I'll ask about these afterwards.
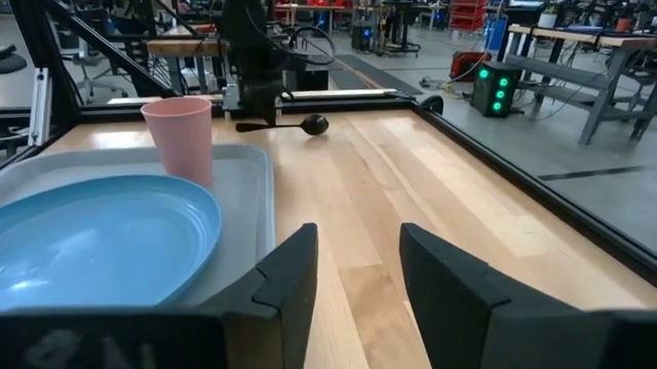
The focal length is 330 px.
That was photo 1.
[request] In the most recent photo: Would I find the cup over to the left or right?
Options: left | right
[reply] left
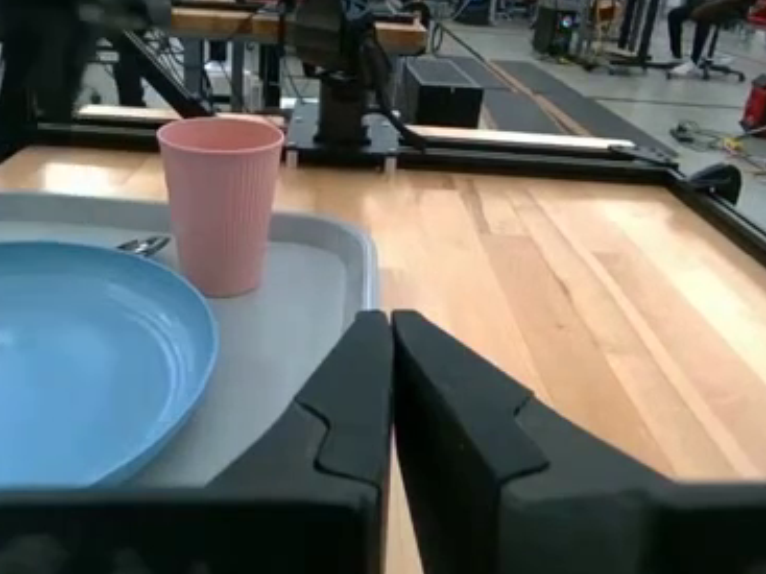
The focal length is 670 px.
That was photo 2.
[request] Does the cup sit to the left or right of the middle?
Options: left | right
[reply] left
